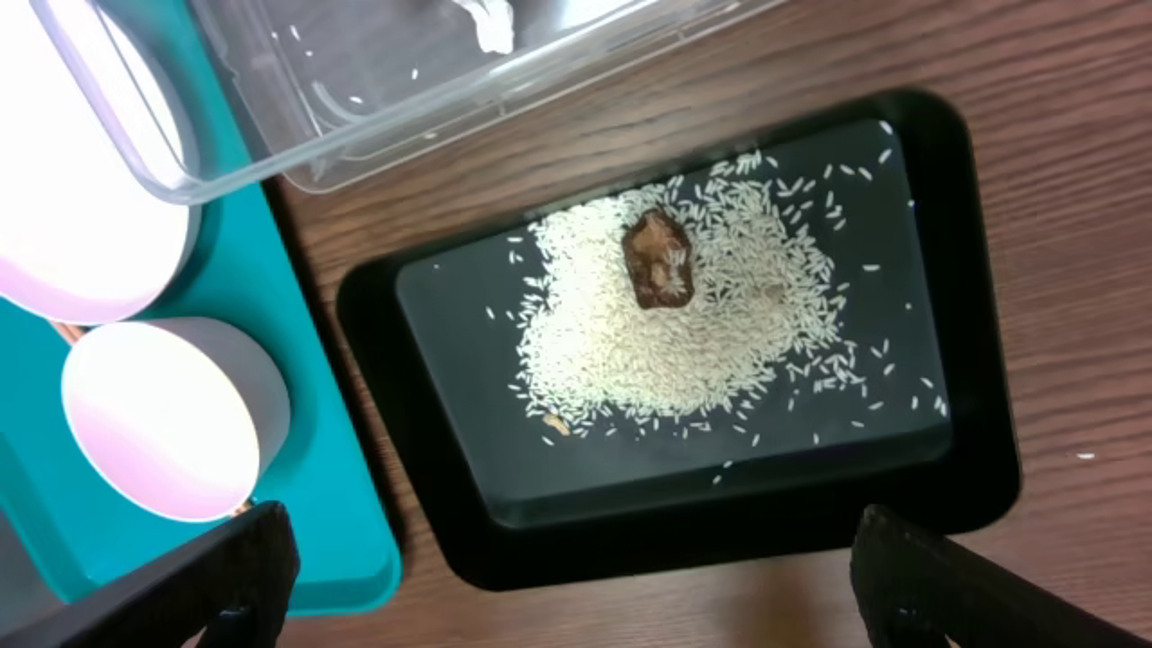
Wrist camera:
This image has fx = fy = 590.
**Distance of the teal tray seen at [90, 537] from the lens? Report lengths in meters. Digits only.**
0.426

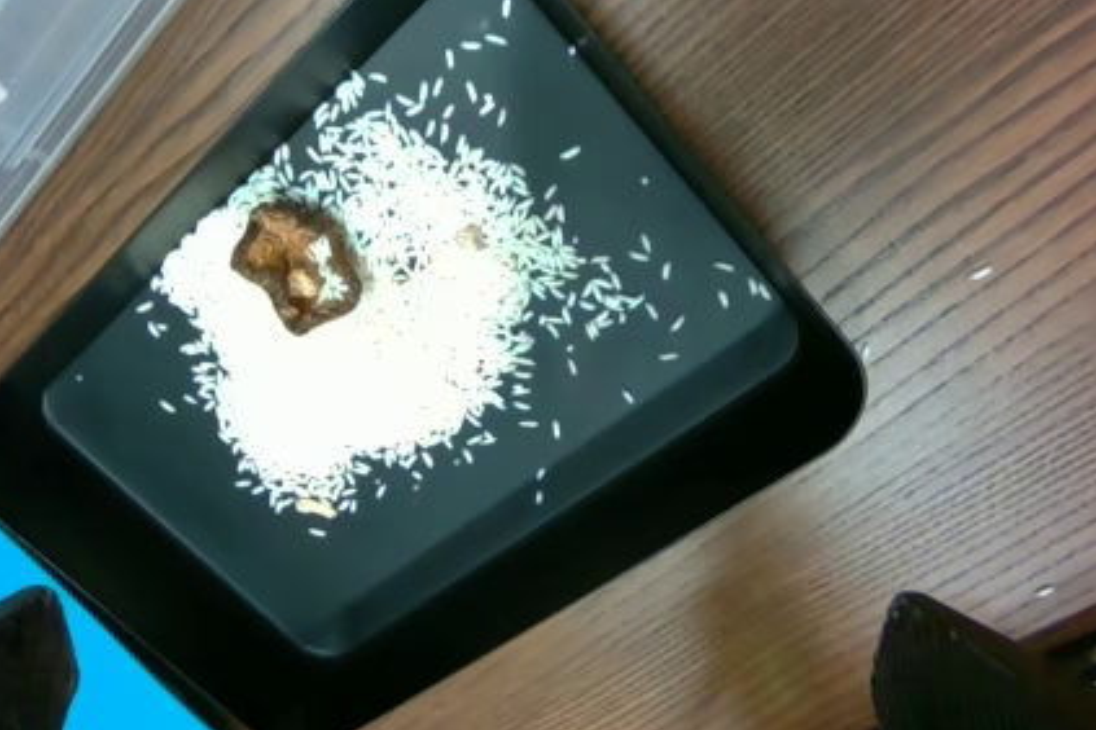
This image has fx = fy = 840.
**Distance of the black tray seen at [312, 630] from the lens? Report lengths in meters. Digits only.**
0.361

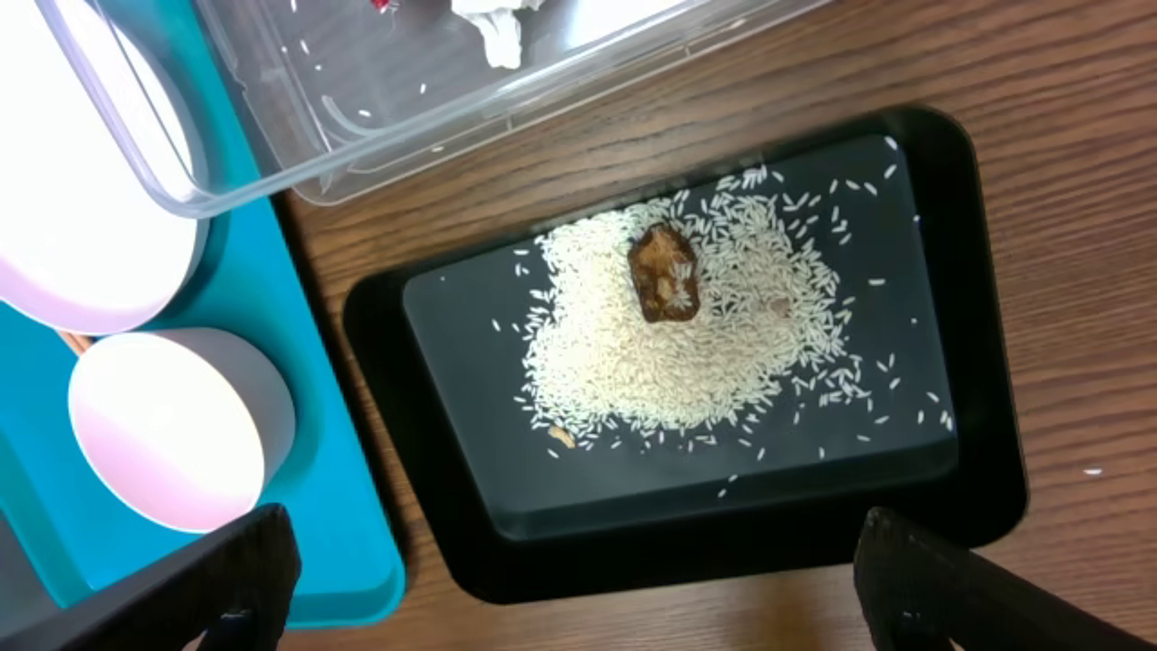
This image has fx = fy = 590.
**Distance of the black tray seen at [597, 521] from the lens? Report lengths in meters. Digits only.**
0.328

